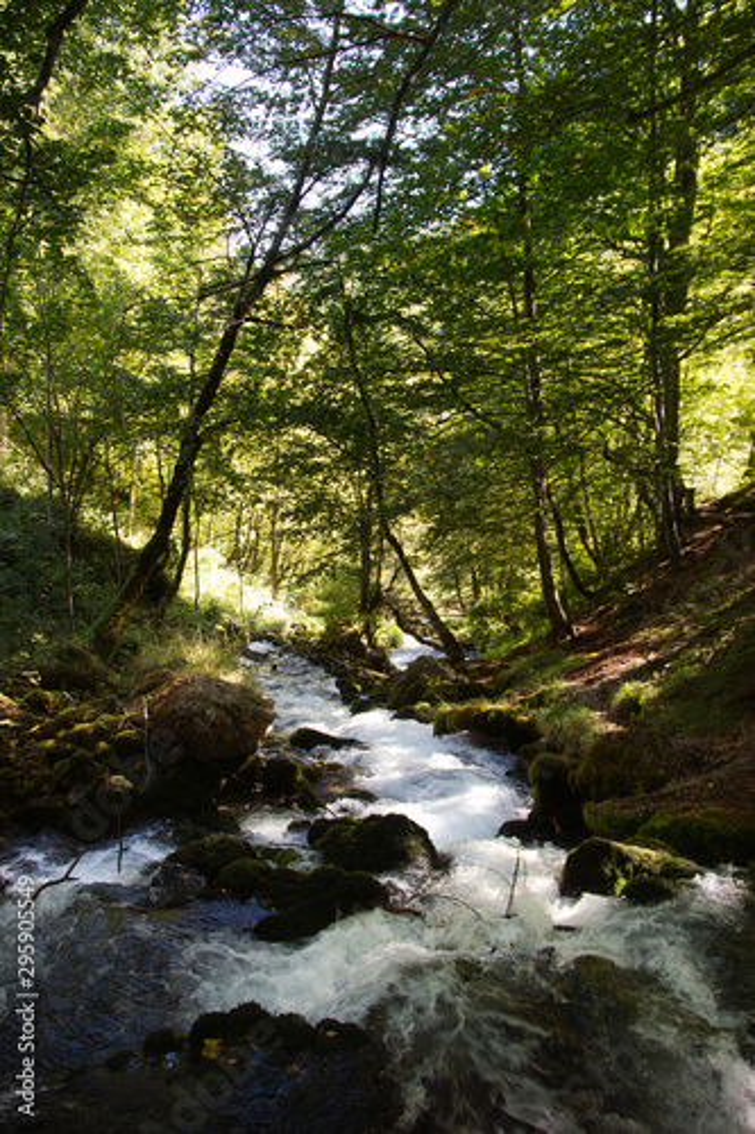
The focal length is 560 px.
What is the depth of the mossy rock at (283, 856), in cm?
518.9
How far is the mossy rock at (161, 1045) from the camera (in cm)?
302.7
